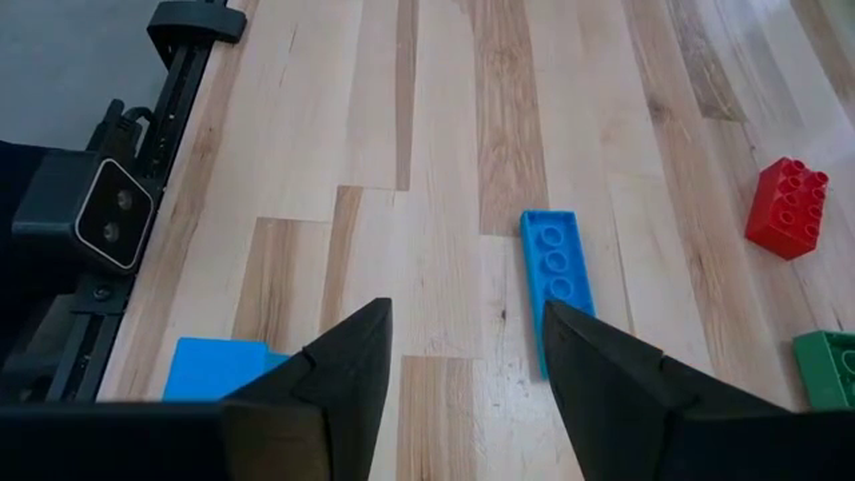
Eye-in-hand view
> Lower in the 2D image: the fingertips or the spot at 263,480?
the spot at 263,480
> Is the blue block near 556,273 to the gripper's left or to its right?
right
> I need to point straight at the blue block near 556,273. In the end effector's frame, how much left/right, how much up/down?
0.06m to the right and 0.05m down
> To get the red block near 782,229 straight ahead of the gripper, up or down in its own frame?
down
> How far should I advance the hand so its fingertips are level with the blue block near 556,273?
0.13m
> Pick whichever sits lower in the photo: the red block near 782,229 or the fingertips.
the fingertips
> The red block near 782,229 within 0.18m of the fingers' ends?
no
